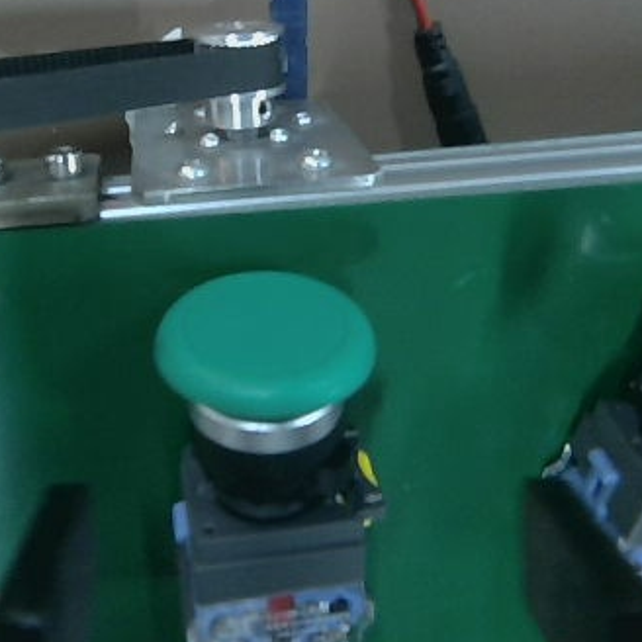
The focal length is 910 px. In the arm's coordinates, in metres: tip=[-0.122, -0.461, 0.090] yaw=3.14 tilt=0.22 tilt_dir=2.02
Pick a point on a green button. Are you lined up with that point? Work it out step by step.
Green button: at (257, 345)
Going straight down, the gripper lands at: (291, 485)
Offset right in the picture ≈ -0.005 m
Offset up in the picture ≈ 0.028 m
Picture right, in the arm's axes = (cos(yaw), sin(yaw)) = (cos(3.14), sin(3.14)) = (-1.000, 0.002)
Picture up, in the arm's axes = (-sin(yaw), cos(yaw)) = (-0.002, -1.000)
Move = offset right · picture right + offset up · picture up = -0.005 · (-1.000, 0.002) + 0.028 · (-0.002, -1.000) = (0.005, -0.028) m
Target = tip + move = (-0.122, -0.461) + (0.005, -0.028) = (-0.117, -0.489) m
Length of the move = √(0.005² + (-0.028)²) = 0.028 m
Lined up (within 0.02 m)? 0.028 ≥ 0.02, so no
